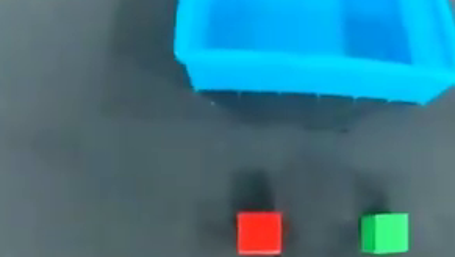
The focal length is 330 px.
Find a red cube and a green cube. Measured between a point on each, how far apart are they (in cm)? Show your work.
Red cube: at (258, 234), depth ≈ 23.1 cm
Green cube: at (386, 234), depth ≈ 23.4 cm
Gap across the image ≈ 9.9 cm
Depth gap = 23.4 − 23.1 = 0.3 cm
Total distance = √(gap across the image² + depth gap²) = √(9.9² + 0.3²) = 9.9 cm
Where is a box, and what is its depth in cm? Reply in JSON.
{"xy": [318, 10], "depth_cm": 30.1}
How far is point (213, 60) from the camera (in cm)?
21.7
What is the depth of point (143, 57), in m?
0.28
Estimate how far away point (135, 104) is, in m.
0.27
